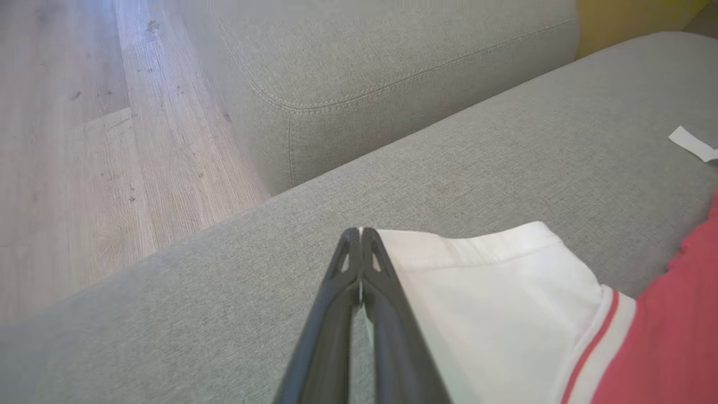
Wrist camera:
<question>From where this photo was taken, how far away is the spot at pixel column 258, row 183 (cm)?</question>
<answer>63.0 cm</answer>
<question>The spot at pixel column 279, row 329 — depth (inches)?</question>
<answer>6.0 in</answer>
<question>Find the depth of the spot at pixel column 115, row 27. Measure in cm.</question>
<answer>94.0 cm</answer>
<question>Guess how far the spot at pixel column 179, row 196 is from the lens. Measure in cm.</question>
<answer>61.7 cm</answer>
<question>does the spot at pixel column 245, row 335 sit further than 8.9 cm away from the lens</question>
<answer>Yep</answer>
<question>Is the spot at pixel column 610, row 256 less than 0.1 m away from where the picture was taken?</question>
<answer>Nope</answer>
